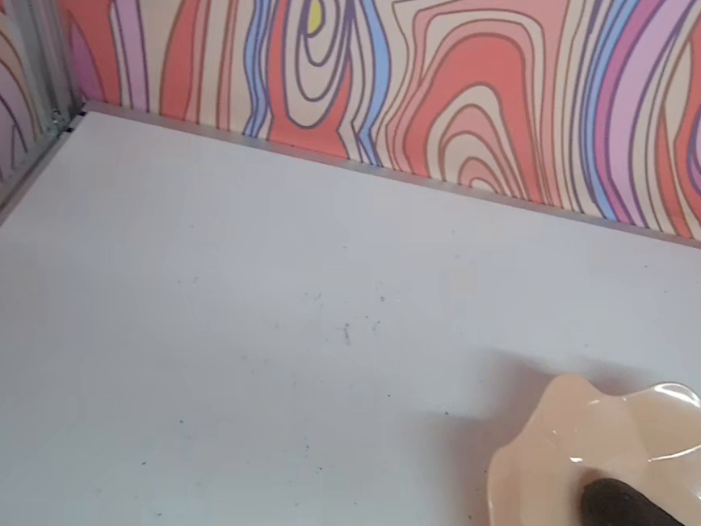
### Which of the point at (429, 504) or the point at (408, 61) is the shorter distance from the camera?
The point at (429, 504)

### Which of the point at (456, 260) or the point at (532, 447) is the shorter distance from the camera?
The point at (532, 447)

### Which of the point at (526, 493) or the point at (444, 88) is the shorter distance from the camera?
The point at (526, 493)

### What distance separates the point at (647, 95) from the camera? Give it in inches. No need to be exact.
22 inches

